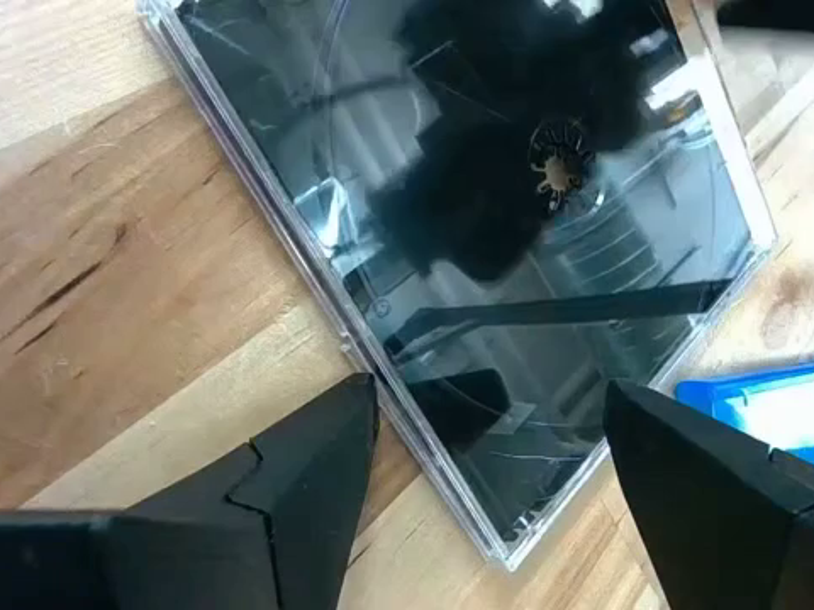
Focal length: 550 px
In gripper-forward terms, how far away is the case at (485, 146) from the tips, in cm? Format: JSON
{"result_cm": 3.6}
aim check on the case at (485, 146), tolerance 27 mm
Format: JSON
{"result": false}
